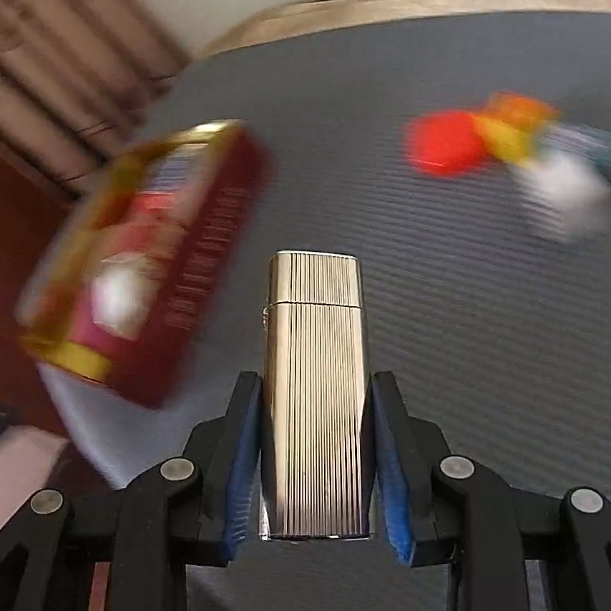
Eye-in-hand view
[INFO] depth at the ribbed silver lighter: 10 centimeters
